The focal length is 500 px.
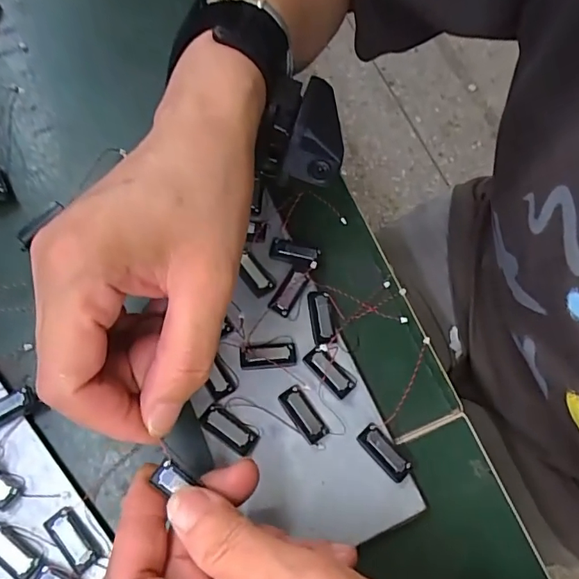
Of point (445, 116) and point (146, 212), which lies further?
point (445, 116)

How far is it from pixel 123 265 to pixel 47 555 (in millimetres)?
141

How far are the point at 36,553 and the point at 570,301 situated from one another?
11.59 inches

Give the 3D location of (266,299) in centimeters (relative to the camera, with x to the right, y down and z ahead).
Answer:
(-1.2, 0.5, 25.9)

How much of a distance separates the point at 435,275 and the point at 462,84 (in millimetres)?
1030

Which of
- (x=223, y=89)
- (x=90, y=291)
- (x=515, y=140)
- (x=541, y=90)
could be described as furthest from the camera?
(x=515, y=140)

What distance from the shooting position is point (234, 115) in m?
0.200

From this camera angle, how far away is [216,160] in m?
0.189

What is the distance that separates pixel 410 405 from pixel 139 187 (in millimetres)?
167

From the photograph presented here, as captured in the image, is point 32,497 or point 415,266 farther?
point 415,266

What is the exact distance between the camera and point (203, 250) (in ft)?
0.591

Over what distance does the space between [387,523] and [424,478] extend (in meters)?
0.028

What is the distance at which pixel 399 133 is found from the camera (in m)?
1.189

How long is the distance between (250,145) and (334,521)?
0.170 m

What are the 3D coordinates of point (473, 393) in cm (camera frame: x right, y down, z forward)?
(15.7, 8.9, 42.7)

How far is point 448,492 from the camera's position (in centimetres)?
23.8

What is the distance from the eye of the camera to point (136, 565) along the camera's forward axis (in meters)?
0.167

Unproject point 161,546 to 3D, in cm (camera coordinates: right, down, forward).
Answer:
(-4.5, 9.0, 17.6)

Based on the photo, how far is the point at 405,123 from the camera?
1.214 m

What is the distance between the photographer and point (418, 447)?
246 millimetres

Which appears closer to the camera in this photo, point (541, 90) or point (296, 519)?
point (296, 519)

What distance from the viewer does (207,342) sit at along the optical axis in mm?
184

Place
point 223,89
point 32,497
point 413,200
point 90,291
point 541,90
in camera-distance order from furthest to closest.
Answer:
point 413,200 > point 541,90 > point 32,497 > point 223,89 > point 90,291
